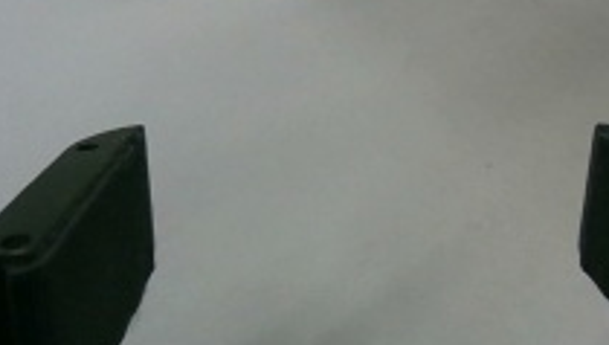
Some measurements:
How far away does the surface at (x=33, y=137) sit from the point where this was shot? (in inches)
That's 6.6 inches.
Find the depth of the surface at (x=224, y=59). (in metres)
0.197 metres, roughly.
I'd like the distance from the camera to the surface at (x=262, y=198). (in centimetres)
The depth is 16.6 centimetres.
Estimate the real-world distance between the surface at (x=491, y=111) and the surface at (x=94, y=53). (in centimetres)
12.5 centimetres or so.
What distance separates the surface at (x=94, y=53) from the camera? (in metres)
0.191 metres.
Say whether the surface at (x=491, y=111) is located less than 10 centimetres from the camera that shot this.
No.
